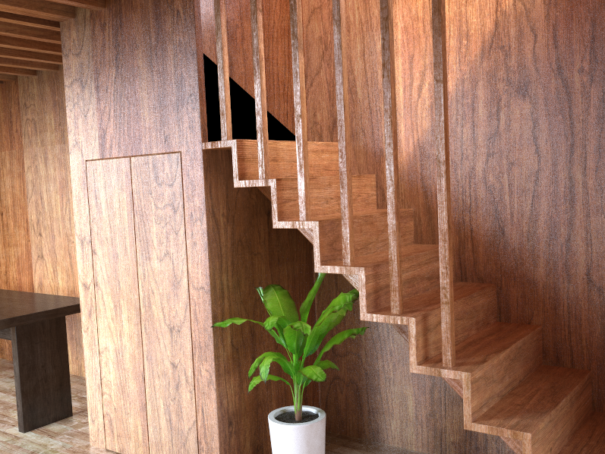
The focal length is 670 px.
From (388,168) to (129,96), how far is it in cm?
144

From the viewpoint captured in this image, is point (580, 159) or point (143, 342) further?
point (143, 342)

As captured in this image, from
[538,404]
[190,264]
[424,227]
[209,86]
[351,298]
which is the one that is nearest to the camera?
[538,404]

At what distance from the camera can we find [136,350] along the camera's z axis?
3.38 metres

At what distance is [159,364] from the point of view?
10.8ft

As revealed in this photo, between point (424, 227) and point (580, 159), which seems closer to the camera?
point (580, 159)

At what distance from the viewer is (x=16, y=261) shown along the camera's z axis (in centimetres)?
545

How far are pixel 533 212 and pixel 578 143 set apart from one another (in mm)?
343

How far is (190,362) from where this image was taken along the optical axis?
3.16 meters

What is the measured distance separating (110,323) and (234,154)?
1.23 metres

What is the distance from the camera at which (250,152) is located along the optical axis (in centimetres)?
295

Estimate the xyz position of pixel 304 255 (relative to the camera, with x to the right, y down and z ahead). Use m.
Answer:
(0.01, 0.15, 3.65)

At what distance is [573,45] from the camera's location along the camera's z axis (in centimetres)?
285

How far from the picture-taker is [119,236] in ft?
11.1

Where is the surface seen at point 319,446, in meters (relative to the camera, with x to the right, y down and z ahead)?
(0.07, 0.94, 2.88)

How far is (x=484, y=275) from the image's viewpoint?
316 cm

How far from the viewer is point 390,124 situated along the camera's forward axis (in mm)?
2488

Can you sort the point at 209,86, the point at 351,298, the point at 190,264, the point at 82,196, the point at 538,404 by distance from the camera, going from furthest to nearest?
the point at 209,86 > the point at 82,196 > the point at 190,264 > the point at 351,298 > the point at 538,404

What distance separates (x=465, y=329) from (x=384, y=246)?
53 centimetres

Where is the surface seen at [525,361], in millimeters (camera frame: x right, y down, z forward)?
(932, 564, 2839)

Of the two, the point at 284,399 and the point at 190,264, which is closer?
the point at 190,264

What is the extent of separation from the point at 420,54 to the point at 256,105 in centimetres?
92

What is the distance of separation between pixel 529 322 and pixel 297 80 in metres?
1.49
